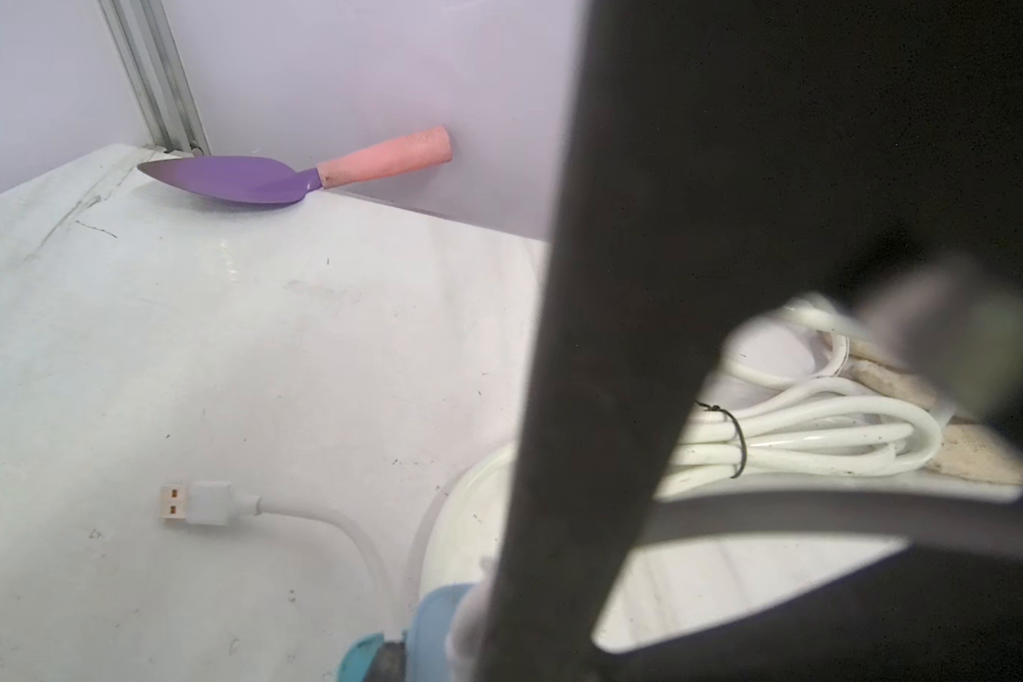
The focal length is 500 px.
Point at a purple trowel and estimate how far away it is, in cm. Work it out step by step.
Position in the image: (241, 179)
Endpoints: (178, 187), (451, 154)
Apparent span = sqrt((451 - 178)^2 + (187 - 154)^2) = 275 px
Real span: about 19.8 cm
Distance = focal length * real span / apparent span = 500 * 19.8 / 275 = 36.0 cm
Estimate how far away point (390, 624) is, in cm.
17.1
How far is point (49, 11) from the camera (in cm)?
35.8
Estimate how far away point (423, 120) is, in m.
0.409
